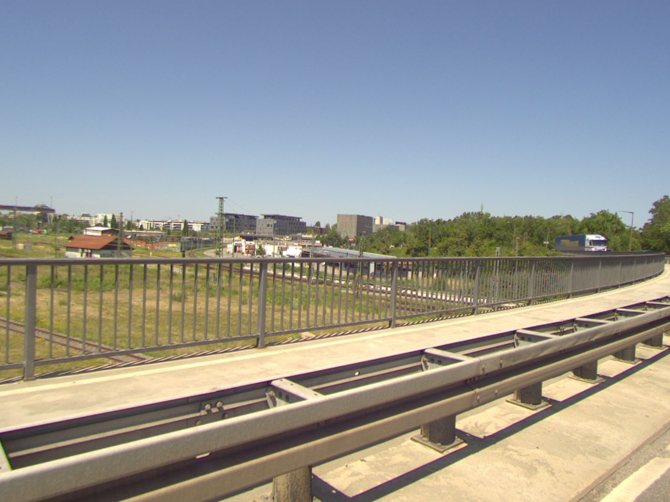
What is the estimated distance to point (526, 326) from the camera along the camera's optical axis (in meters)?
8.03

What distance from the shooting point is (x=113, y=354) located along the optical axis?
38441mm

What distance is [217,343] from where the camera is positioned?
4144 cm

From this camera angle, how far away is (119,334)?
4362 centimetres

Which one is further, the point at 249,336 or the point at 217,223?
the point at 217,223

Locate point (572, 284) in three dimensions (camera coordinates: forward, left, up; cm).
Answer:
(1252, -571, -79)

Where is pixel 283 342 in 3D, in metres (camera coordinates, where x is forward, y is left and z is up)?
(43.80, 4.47, -7.65)

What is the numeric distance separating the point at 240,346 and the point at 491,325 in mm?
35162

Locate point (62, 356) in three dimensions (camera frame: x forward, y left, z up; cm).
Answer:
(3550, 1951, -724)

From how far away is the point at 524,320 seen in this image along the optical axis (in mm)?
8594

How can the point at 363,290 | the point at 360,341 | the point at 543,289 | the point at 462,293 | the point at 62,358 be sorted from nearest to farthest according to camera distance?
1. the point at 363,290
2. the point at 462,293
3. the point at 543,289
4. the point at 62,358
5. the point at 360,341

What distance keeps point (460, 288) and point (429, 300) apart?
85 centimetres

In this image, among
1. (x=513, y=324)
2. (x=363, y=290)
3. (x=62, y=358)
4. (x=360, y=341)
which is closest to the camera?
(x=363, y=290)

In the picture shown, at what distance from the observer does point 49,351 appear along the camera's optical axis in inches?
1439

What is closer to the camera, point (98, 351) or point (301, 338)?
point (98, 351)

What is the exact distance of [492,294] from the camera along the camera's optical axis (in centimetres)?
929

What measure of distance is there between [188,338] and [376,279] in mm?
38573

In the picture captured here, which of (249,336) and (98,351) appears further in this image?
(249,336)

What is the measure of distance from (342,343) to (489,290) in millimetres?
36218

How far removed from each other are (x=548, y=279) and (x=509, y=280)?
1826 mm

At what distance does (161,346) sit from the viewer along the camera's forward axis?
40.0 m

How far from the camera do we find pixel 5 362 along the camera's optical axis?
33066 millimetres

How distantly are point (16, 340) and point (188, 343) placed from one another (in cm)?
1358
